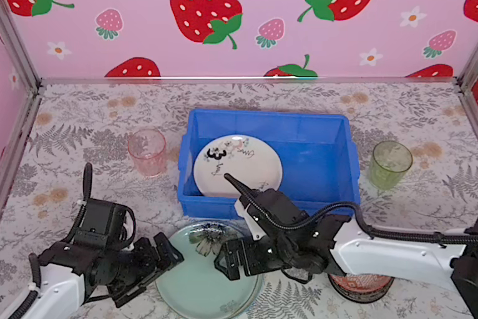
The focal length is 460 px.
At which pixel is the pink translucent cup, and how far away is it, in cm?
(148, 152), 108.9 cm
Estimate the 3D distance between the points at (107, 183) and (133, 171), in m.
0.065
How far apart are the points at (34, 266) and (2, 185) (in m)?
0.599
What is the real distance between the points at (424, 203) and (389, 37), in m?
0.440
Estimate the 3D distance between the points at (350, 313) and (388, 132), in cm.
46.7
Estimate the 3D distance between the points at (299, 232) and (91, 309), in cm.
44.5
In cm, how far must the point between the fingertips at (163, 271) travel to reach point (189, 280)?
5.3
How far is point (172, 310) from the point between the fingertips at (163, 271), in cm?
7.2
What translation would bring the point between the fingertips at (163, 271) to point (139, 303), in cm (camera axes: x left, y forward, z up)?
4.9, 1.6, -6.6
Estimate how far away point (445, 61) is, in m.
1.231
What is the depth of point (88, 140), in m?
1.124
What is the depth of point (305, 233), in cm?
68.5
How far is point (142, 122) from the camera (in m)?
1.155
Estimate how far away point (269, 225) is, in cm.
68.2
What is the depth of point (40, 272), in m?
0.579
